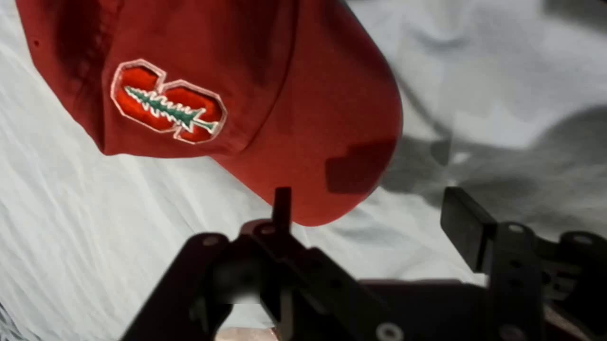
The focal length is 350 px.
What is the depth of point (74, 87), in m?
0.19
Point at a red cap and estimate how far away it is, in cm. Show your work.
Pixel: (322, 94)
Opposite edges: (69, 113), (401, 113)
Apparent size = 401 − 69 = 332 px
Physical size ≈ 18.6 cm
Depth = focal length × physical size ÷ apparent size = 350 × 18.6 ÷ 332 = 19.6 cm
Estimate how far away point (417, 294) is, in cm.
9.2
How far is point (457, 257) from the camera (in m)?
0.21
